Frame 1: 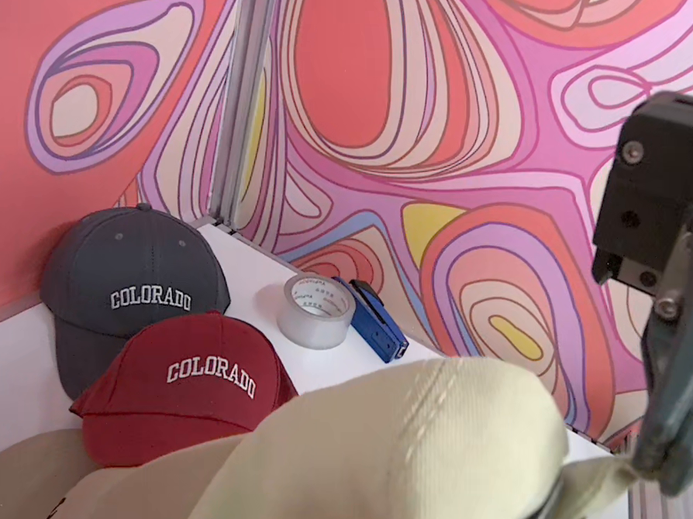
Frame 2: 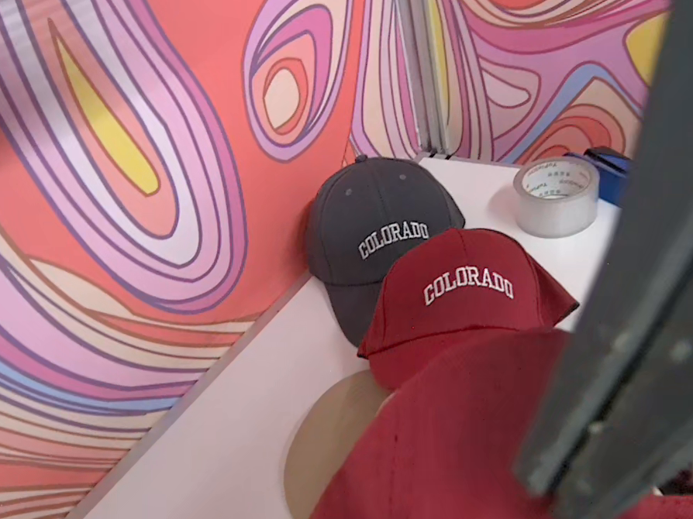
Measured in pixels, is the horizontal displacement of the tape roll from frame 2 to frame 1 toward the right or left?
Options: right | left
left
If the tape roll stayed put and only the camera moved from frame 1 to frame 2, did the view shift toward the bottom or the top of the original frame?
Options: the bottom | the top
the bottom
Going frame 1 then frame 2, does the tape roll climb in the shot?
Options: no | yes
yes
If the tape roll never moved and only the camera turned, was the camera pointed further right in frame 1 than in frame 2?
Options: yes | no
yes
